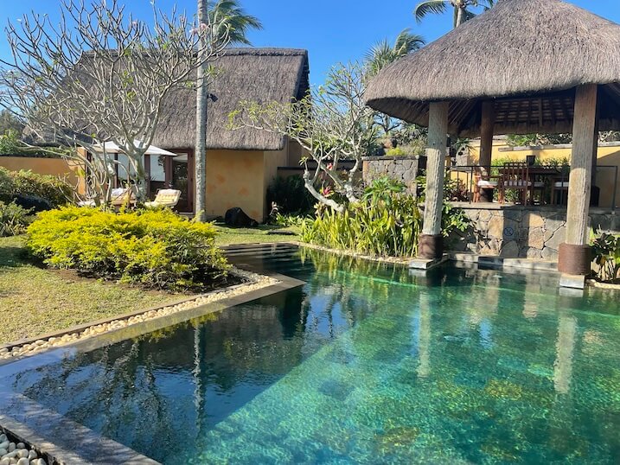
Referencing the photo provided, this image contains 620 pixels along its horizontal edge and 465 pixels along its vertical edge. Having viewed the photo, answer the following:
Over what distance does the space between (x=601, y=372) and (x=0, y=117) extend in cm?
3921

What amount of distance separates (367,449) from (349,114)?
10240 millimetres

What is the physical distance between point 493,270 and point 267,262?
4.18 meters

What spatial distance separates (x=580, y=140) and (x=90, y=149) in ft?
29.2

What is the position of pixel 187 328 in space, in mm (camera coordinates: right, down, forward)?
(-1313, 1022, 5227)

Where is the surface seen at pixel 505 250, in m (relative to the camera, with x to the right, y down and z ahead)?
(4.00, 0.36, 10.00)

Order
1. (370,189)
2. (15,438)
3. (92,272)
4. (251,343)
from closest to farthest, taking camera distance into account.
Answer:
(15,438), (251,343), (92,272), (370,189)

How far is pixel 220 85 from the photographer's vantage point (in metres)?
16.2

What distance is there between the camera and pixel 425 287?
761 centimetres

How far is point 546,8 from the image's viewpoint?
324 inches

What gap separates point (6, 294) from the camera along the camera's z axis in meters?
5.94

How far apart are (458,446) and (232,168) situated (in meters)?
13.3

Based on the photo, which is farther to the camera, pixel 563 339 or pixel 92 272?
pixel 92 272

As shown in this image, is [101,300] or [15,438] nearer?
[15,438]

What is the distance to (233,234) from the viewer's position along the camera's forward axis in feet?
41.5

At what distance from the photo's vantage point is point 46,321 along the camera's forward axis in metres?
5.06

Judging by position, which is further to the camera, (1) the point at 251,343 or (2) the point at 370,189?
(2) the point at 370,189

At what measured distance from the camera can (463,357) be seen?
186 inches

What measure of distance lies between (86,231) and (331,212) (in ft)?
21.9

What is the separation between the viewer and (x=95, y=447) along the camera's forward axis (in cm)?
291

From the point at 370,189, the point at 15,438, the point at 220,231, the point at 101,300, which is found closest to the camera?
the point at 15,438

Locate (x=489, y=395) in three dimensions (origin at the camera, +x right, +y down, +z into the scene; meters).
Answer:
(1.44, 1.31, 3.92)

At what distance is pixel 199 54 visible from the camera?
33.1 ft
